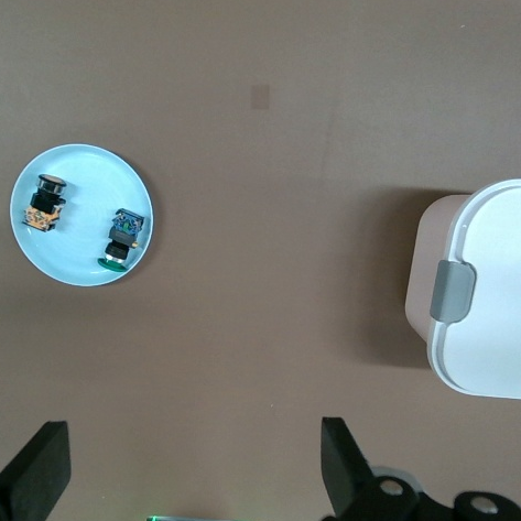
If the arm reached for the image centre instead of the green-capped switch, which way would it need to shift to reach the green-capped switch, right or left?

Left

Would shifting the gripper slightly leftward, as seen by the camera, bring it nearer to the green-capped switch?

Yes

